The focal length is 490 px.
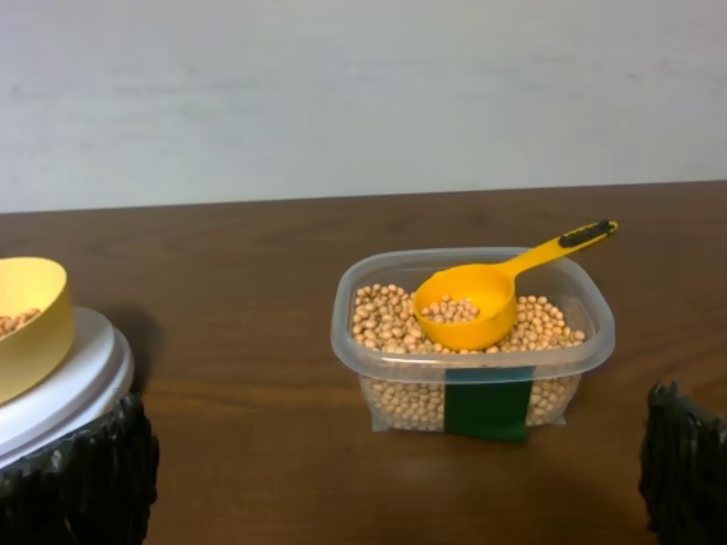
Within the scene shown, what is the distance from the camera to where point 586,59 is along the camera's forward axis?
0.524 metres

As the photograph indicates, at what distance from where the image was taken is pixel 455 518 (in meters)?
0.250

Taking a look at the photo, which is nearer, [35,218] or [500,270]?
[500,270]

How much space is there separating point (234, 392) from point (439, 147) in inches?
15.00

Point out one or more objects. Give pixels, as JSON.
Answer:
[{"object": "clear tub", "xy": [344, 324]}]

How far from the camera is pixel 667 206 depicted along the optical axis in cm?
53.4

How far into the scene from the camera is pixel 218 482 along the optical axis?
0.285 metres

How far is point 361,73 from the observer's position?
544 mm

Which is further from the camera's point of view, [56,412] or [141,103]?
[141,103]

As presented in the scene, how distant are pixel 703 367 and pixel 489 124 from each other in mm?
353

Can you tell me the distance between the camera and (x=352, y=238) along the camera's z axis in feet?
1.727

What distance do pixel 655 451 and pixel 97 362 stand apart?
331 mm

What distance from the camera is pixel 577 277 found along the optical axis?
30.6cm

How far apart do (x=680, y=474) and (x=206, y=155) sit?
0.601 m

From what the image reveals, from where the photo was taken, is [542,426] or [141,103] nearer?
[542,426]

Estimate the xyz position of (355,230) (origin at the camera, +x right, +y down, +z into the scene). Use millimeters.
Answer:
(-8, -46, 544)

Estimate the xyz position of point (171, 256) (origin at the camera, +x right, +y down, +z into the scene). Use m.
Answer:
(-0.201, -0.017, 0.528)

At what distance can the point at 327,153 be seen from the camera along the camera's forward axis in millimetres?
596
